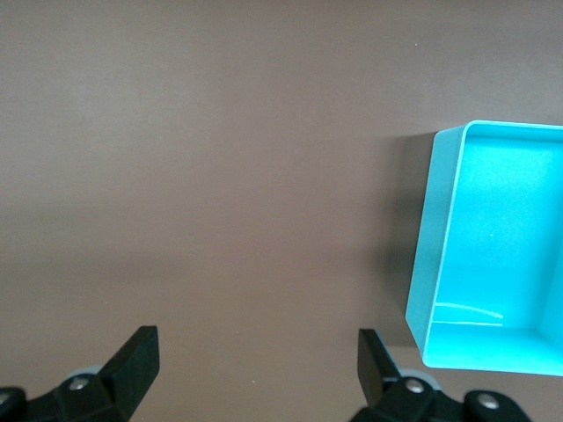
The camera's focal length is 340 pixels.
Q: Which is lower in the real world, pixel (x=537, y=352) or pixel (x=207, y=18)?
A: pixel (x=207, y=18)
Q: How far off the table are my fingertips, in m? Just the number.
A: 0.355
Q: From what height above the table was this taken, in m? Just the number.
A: 0.503
